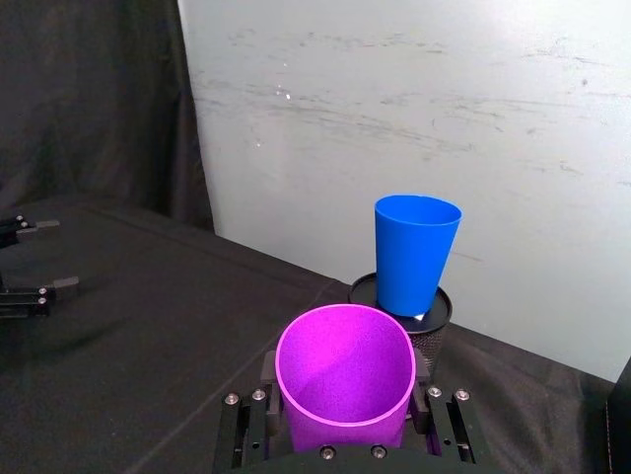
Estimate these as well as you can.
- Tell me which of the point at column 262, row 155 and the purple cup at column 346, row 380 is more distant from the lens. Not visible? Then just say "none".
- Looking at the point at column 262, row 155 and the purple cup at column 346, row 380, the one further back is the point at column 262, row 155.
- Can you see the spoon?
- No.
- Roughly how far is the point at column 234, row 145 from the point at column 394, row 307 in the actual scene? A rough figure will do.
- The real-world distance between the point at column 234, row 145 and the point at column 394, row 307 is approximately 74 cm.
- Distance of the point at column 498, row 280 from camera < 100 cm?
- Yes.
